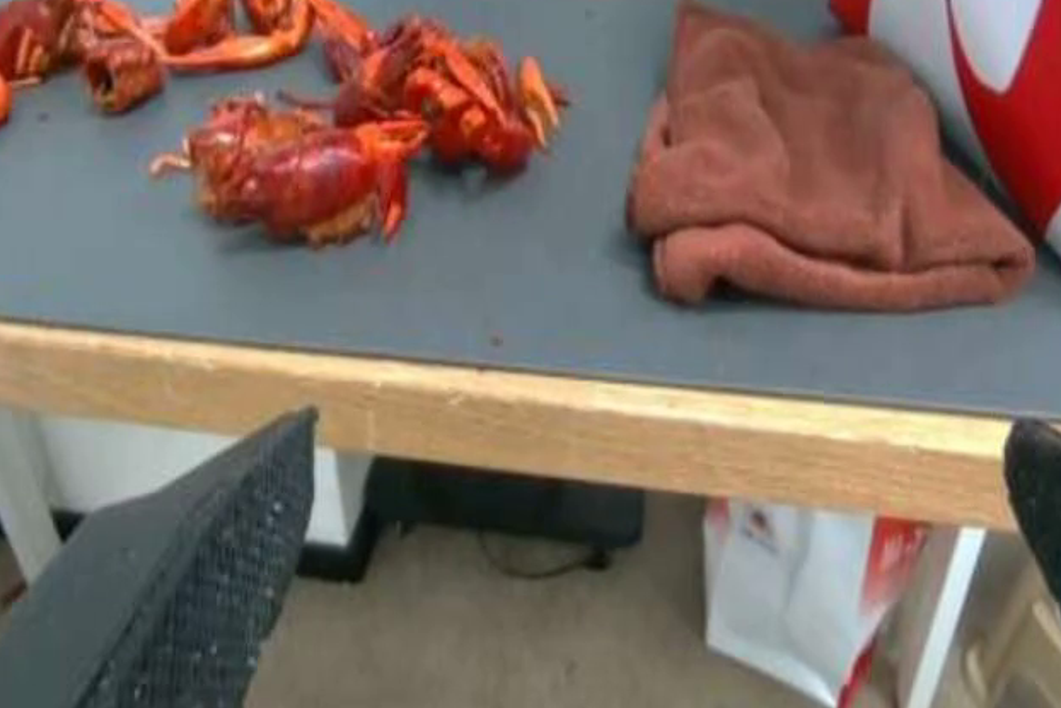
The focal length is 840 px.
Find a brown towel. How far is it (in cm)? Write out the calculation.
Position in the image: (792, 178)
Opposite edges: (643, 141), (1010, 222)
Size in pixels = √((1010 - 643)² + (222 - 141)²) = 376 px
Physical size ≈ 14.5 cm
Depth = focal length × physical size / size in pixels = 840 × 14.5 / 376 = 32.4 cm
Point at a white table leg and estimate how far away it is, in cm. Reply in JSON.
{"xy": [935, 604], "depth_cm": 109.9}
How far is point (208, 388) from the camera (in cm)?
26.4
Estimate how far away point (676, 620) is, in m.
1.263
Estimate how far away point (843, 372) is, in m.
0.264
